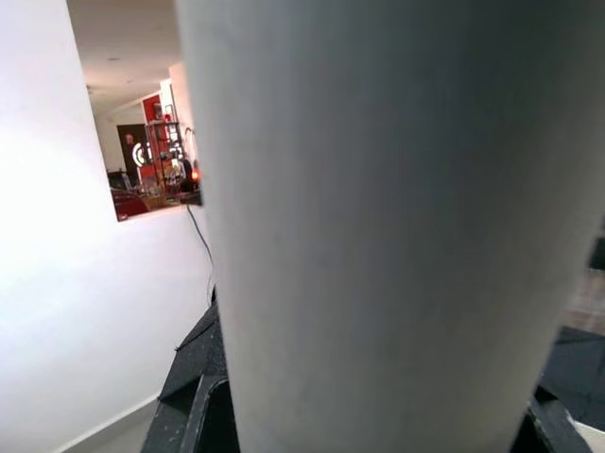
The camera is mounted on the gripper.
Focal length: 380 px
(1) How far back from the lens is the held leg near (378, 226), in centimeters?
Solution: 4.6 centimeters.
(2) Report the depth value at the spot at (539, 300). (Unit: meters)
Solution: 0.050 meters.
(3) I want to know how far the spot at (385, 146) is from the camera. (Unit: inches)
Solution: 1.7 inches.
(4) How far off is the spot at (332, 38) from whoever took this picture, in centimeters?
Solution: 4.3 centimeters.
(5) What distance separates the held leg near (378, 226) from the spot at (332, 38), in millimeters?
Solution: 22 millimeters.
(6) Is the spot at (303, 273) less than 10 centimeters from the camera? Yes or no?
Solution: Yes.
